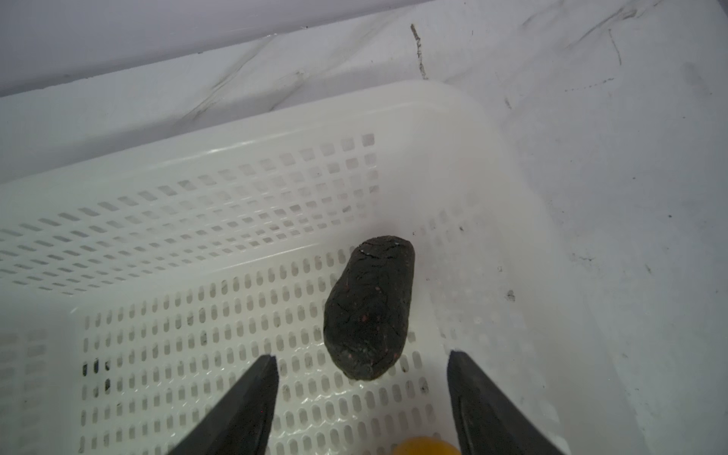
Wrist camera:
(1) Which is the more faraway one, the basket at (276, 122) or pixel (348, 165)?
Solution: pixel (348, 165)
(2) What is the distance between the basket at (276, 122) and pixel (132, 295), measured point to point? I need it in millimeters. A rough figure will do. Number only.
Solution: 199
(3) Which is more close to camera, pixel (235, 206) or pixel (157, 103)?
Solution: pixel (235, 206)
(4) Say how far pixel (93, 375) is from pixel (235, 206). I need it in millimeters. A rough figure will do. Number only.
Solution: 184
